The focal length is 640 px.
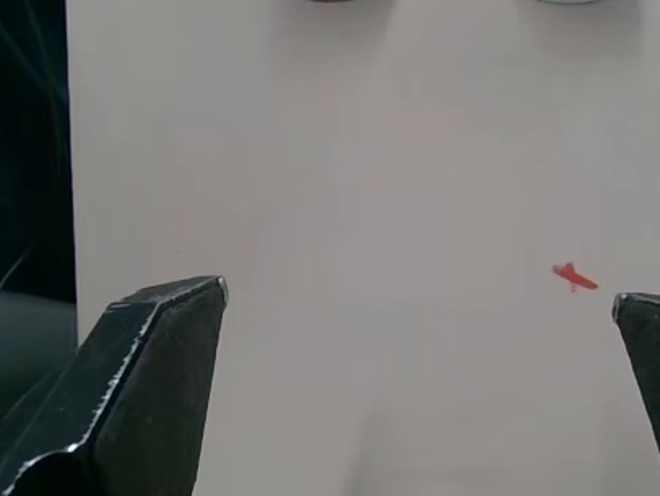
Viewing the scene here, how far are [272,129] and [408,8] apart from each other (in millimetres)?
105

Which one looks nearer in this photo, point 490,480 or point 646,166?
point 490,480

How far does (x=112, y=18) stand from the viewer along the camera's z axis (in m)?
0.33

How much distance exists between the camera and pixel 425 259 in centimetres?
23.3

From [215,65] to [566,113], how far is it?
161 mm

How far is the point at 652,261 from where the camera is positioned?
226 millimetres

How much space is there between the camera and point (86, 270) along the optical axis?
24.0 centimetres

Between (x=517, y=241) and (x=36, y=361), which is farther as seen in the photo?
(x=36, y=361)

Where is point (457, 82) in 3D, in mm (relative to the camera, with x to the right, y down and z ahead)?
(58, -75, 289)

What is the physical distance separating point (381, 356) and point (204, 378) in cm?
12.5

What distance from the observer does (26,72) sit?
2.117 feet

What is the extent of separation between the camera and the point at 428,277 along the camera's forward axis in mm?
228

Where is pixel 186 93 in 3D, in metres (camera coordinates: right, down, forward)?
(-0.064, -0.069, 0.293)

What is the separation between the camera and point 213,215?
0.25 m

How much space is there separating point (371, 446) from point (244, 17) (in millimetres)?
226

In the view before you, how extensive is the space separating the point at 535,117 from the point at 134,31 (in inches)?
7.74

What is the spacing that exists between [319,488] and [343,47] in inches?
8.07

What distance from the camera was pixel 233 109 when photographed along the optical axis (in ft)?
0.94

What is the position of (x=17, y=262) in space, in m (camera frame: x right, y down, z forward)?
(-0.375, 0.018, 0.796)

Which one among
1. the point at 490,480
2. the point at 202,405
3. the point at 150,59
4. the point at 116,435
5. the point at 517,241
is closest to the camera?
the point at 116,435

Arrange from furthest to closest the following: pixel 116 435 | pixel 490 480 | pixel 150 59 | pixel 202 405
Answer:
1. pixel 150 59
2. pixel 490 480
3. pixel 202 405
4. pixel 116 435

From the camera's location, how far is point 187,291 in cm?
8.8

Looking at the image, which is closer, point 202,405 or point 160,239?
point 202,405
